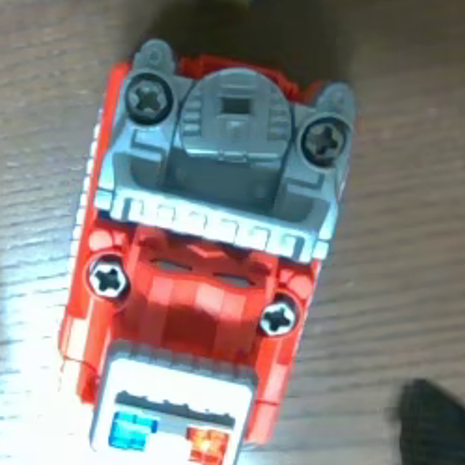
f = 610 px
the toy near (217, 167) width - 6 centimeters
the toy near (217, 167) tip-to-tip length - 9 centimeters
